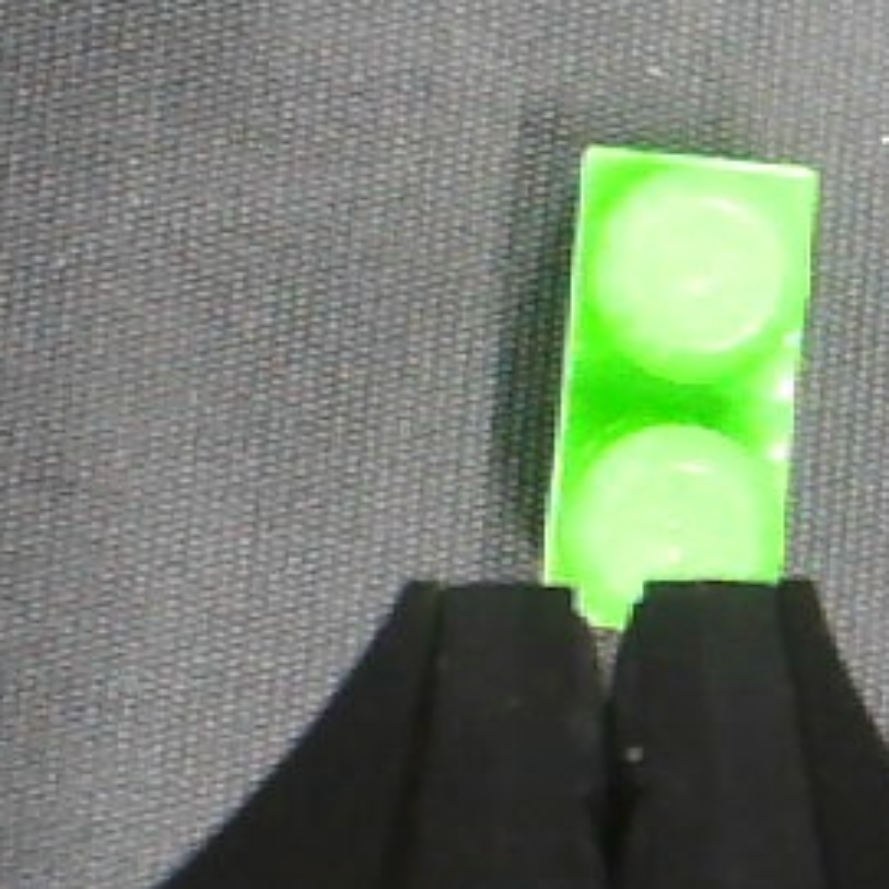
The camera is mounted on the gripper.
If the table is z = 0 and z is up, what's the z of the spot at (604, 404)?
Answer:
Around 34 millimeters
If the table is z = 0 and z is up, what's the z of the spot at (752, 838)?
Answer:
Around 161 millimeters
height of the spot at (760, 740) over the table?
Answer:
Around 153 millimeters
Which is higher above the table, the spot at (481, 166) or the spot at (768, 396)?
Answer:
The spot at (768, 396)
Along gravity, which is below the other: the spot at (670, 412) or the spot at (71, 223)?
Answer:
The spot at (71, 223)
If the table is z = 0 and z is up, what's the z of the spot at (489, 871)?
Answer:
Around 161 millimeters
